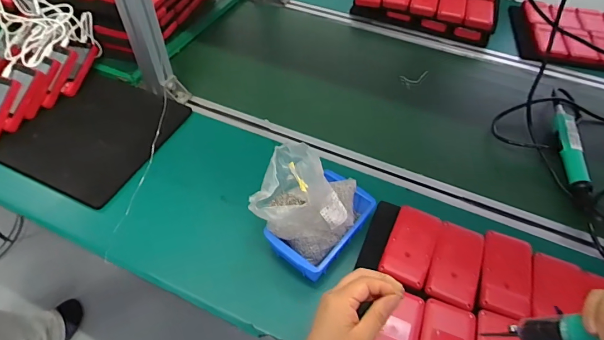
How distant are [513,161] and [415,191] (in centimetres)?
19.3

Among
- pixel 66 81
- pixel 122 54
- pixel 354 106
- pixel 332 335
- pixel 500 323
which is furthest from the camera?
pixel 354 106

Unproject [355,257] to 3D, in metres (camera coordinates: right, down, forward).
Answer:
(0.078, 0.128, 0.549)

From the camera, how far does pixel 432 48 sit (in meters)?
0.906

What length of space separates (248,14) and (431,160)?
63.5 cm

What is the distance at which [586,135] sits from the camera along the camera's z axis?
0.719m

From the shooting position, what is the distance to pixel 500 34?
101.3cm

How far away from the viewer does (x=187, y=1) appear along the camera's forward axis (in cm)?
88.6

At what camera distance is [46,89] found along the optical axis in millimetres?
694

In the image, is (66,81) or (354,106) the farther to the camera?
(354,106)

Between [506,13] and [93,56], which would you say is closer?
[93,56]

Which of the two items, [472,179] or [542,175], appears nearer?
[542,175]

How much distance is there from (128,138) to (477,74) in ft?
2.418

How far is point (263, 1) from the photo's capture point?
1026mm

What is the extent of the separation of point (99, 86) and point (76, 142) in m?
0.145

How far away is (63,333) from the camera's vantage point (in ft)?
3.819

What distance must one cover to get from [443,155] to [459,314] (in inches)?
15.09

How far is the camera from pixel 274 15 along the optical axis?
1032 millimetres

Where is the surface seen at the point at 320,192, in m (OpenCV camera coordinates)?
(0.022, 0.028, 0.462)

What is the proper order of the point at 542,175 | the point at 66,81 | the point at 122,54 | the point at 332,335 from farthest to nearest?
1. the point at 122,54
2. the point at 66,81
3. the point at 542,175
4. the point at 332,335

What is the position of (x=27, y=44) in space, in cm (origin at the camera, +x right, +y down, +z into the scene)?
(-50.4, -23.0, 69.2)

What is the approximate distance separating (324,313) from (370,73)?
0.790 m

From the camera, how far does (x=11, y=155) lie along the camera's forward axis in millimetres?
640
